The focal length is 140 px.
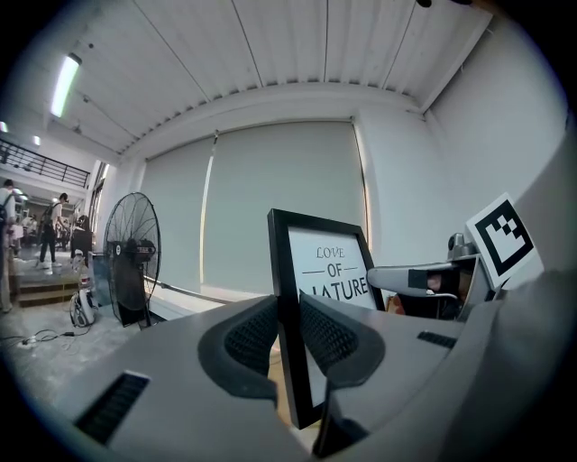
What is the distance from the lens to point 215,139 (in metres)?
1.691

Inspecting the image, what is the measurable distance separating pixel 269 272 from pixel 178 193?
70.98 inches

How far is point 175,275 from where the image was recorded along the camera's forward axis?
5.325 feet

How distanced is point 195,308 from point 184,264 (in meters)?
0.616

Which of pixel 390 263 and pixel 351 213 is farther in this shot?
pixel 351 213

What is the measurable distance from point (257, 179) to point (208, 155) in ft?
3.042

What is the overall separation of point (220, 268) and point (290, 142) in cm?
180.1

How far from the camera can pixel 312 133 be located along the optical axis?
1.530 m

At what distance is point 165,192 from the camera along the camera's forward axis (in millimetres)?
1745

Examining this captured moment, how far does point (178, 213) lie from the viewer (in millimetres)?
1671

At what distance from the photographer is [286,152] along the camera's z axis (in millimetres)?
1546

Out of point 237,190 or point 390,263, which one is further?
point 237,190

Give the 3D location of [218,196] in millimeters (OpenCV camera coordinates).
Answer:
(-898, -426, 1603)

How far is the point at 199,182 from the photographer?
5.440 feet

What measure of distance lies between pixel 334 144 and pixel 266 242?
1.447 m

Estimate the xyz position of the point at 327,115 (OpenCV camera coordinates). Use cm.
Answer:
(51.6, -152.2, 147.9)

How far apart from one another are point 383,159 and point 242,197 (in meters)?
1.662

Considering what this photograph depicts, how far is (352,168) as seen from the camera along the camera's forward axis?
4.737 ft

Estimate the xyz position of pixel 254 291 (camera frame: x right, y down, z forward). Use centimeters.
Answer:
(-39.7, 72.0, 146.9)

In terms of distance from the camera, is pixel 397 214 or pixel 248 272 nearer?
pixel 397 214

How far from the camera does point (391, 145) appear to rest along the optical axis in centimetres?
119.8
